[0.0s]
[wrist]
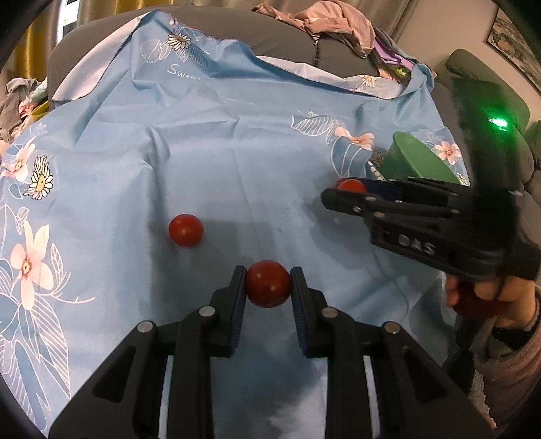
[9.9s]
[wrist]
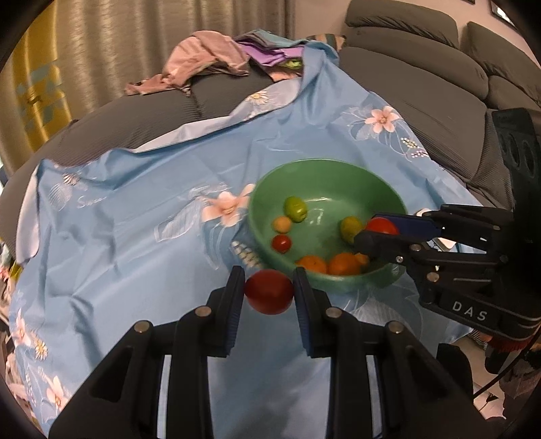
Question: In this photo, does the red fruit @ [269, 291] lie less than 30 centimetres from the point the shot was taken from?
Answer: Yes

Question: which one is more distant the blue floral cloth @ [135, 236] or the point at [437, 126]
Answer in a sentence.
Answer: The point at [437, 126] sits farther back.

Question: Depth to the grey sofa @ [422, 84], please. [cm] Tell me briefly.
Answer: Roughly 48.5 centimetres from the viewpoint.

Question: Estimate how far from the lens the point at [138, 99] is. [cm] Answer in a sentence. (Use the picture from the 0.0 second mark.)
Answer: The depth is 26.2 centimetres.

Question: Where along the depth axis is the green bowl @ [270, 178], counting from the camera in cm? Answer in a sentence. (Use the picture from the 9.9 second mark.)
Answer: The depth is 29.0 centimetres.

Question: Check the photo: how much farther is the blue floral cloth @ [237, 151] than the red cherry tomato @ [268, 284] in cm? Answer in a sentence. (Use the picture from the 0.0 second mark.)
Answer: It's 14.2 centimetres farther away.

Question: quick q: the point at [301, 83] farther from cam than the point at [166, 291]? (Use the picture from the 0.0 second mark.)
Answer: Yes

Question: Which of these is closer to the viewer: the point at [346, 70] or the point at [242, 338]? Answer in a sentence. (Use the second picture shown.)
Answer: I'd say the point at [242, 338].

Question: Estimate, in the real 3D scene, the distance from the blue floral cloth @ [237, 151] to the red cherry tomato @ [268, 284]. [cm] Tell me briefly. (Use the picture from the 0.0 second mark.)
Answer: ~19.0 centimetres

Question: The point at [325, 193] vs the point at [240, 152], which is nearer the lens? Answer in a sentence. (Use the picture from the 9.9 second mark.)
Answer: That would be the point at [325, 193].

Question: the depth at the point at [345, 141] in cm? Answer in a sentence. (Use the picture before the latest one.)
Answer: It's 28.6 centimetres away.

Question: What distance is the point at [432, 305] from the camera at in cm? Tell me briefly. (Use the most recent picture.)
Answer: 6.7 centimetres, roughly.

